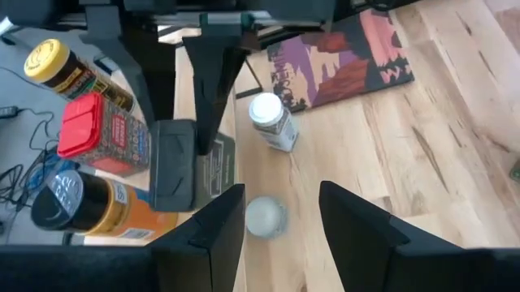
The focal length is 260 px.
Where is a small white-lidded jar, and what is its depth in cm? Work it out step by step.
Pixel: (266, 218)
Opposite edges: (266, 196), (266, 238)
Apparent size = 238 - 196 = 42 px
Real size ≈ 5.6 cm
Depth = focal length · real size / apparent size = 260 · 5.6 / 42 = 34.7 cm
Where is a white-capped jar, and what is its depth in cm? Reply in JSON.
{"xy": [272, 122], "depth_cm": 33.3}
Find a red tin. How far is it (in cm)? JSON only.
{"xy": [101, 134], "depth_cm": 25.3}
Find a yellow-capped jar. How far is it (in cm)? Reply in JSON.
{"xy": [57, 68], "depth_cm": 26.9}
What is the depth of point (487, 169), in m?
0.331
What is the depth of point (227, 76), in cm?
15.6
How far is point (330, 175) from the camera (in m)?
0.389
